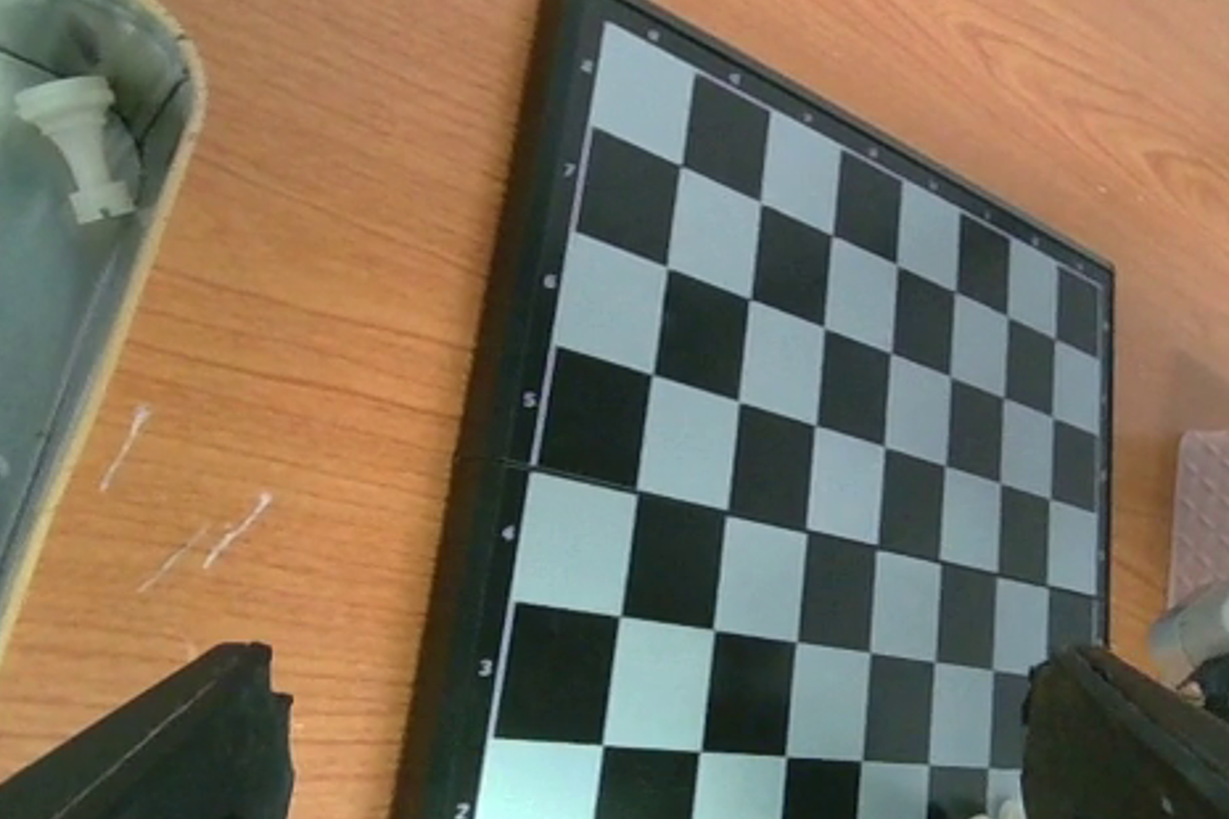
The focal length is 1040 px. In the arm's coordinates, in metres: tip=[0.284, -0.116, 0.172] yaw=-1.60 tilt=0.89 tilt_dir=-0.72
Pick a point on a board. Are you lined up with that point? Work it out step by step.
Board: pixel (778, 529)
Going straight down, the gripper lands at: (200, 624)
Offset right in the picture ≈ 0.154 m
Offset up in the picture ≈ 0.023 m
Picture right, in the arm's axes = (cos(yaw), sin(yaw)) = (cos(-1.60), sin(-1.60)) = (-0.029, -1.000)
Picture up, in the arm's axes = (-sin(yaw), cos(yaw)) = (1.000, -0.029)
Move = offset right × picture right + offset up × picture up = 0.154 × (-0.029, -1.000) + 0.023 × (1.000, -0.029) = (0.019, -0.155) m
Goal = tip + move = (0.284, -0.116) + (0.019, -0.155) = (0.303, -0.271) m
Length of the move = √(0.019² + (-0.155)²) = 0.156 m
Lined up (within 0.02 m)? 0.156 ≥ 0.02, so no
